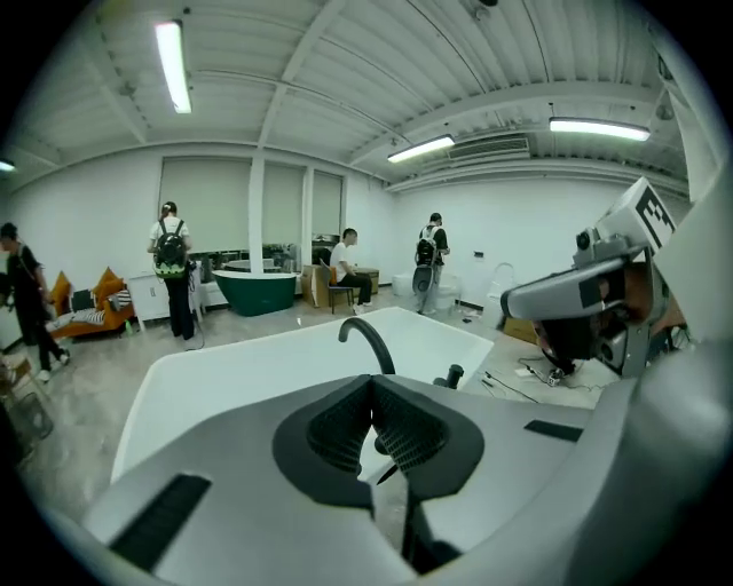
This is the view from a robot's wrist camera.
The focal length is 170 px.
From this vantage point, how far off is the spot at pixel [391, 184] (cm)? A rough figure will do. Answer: 378
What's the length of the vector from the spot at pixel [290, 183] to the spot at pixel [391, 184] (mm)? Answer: 2339
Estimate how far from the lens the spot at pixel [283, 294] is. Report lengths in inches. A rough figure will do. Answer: 96
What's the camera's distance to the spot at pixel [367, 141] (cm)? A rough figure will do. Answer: 234
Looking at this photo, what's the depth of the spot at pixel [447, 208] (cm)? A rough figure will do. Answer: 315
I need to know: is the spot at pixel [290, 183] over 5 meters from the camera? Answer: Nope.
